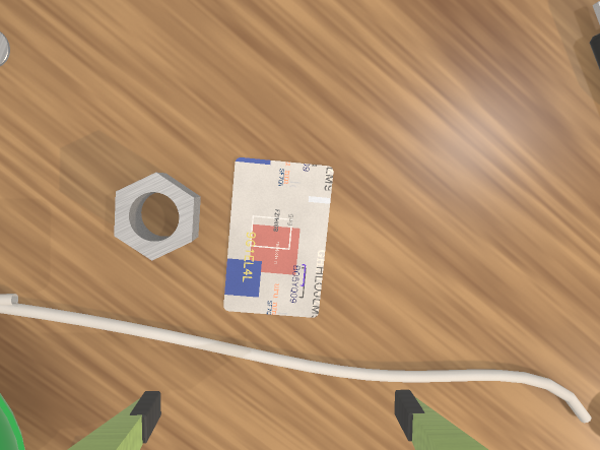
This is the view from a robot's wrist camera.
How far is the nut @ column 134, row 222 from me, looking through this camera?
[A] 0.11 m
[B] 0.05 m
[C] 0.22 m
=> [C]
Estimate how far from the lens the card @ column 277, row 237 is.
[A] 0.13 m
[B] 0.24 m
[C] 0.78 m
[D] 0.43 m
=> [B]
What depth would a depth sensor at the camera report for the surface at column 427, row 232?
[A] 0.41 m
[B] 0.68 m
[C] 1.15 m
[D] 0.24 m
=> [D]
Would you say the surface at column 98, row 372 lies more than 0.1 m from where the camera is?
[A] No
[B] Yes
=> [B]
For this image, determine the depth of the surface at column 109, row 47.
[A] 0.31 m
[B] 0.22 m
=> [B]
